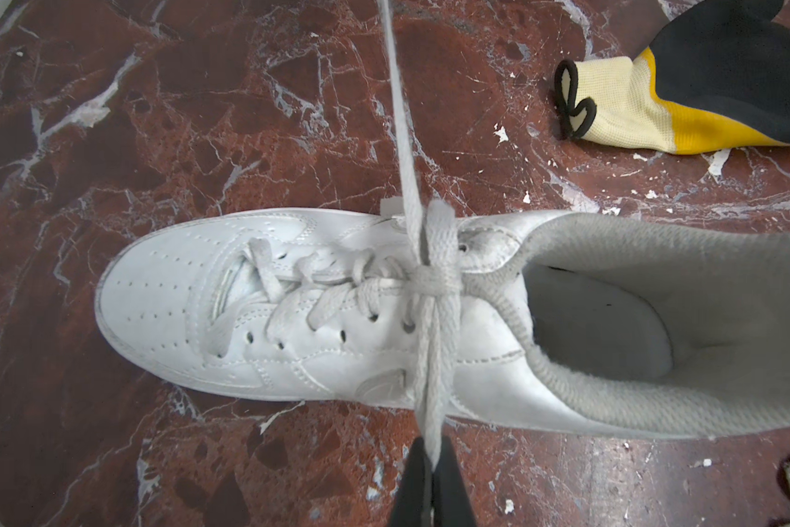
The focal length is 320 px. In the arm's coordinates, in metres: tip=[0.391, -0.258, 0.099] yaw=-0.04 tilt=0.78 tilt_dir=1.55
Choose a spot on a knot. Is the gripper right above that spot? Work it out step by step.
Knot: pixel (436, 282)
Spot straight below the gripper: (433, 421)
Gap right in the picture ≈ 0.002 m
Gap up in the picture ≈ 0.043 m
Picture right, in the arm's axes = (cos(yaw), sin(yaw)) = (cos(-0.04), sin(-0.04)) = (0.999, -0.040)
Picture up, in the arm's axes = (-sin(yaw), cos(yaw)) = (0.040, 0.999)
Move = gap right * picture right + gap up * picture up = 0.002 * (0.999, -0.040) + 0.043 * (0.040, 0.999) = (0.004, 0.043) m
New position = tip + move = (0.391, -0.258) + (0.004, 0.043) = (0.395, -0.215) m
Distance to move = sqrt(0.004^2 + 0.043^2) = 0.043 m
Lined up (within 0.02 m)? 0.043 >= 0.02, so no
